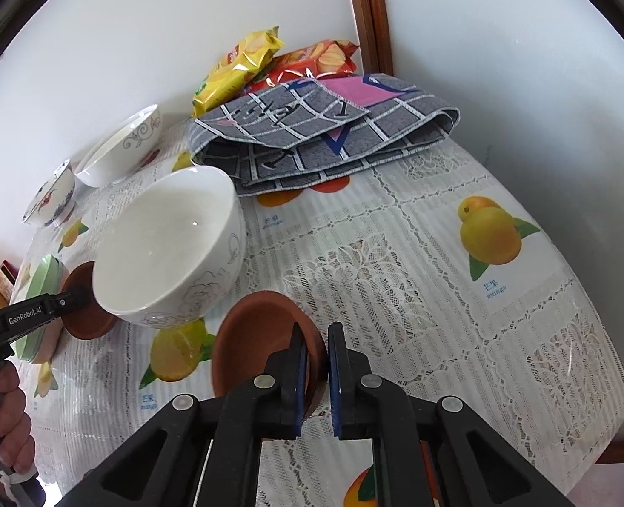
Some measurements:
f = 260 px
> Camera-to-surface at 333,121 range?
229 millimetres
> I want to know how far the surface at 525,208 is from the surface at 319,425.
378 millimetres
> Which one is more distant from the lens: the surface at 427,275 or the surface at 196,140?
the surface at 196,140
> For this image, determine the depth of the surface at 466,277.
148 millimetres
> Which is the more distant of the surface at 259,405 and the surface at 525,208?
the surface at 525,208
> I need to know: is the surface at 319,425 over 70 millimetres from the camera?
yes
